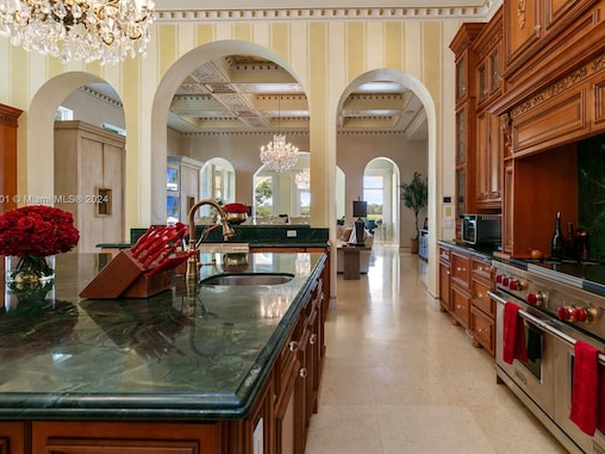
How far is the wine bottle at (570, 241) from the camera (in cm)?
264.3
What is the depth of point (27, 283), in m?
1.712
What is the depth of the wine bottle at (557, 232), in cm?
262.7
